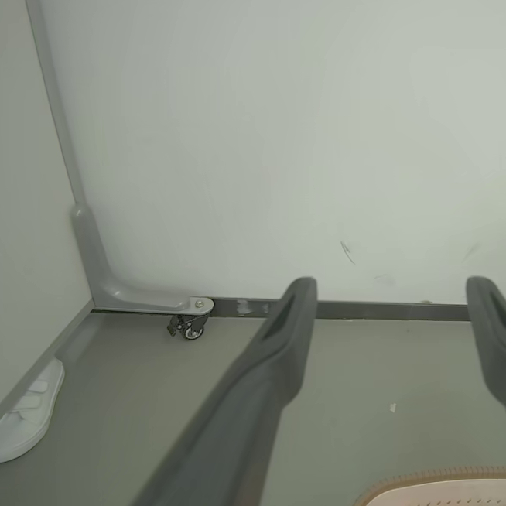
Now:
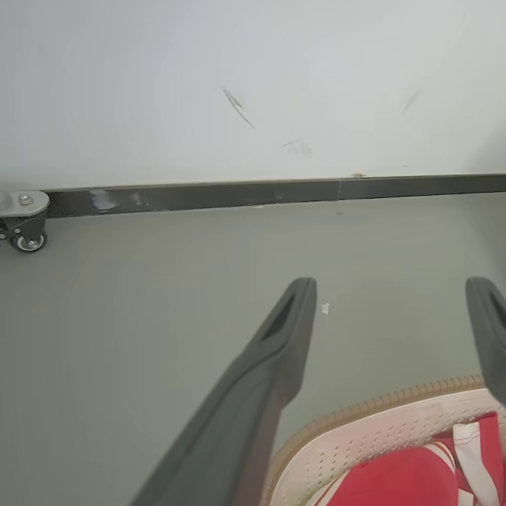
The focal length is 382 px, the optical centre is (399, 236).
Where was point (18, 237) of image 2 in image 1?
[188, 328]
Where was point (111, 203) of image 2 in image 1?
[248, 309]
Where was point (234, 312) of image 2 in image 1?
[325, 404]
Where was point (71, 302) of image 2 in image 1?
[213, 380]
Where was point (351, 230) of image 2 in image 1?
[419, 347]
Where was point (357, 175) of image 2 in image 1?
[426, 301]
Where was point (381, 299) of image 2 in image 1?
[440, 409]
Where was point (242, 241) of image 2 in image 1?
[335, 347]
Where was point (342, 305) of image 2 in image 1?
[407, 409]
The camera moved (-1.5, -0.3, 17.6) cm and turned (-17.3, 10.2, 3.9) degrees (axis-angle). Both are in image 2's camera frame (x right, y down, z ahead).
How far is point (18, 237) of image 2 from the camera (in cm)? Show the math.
Same point in image 1: (188, 328)
Lens distortion: too large to triangulate
Estimated depth ≈ 48.4 cm
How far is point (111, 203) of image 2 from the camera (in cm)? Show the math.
Same point in image 1: (248, 309)
Lens distortion: too large to triangulate
Estimated depth ≈ 57.3 cm
